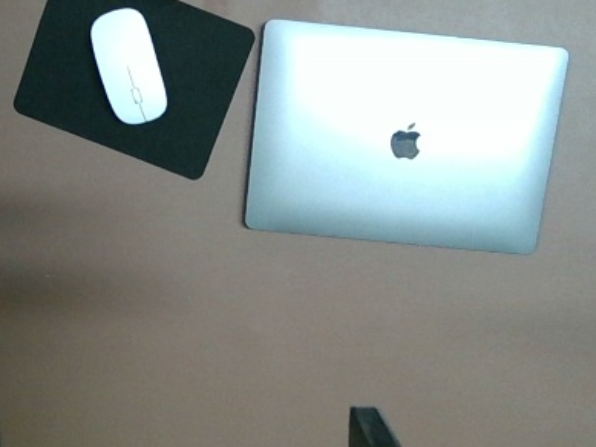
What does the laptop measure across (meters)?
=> 0.208
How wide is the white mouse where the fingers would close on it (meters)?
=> 0.058
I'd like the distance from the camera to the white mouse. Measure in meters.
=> 0.575
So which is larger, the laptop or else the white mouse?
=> laptop
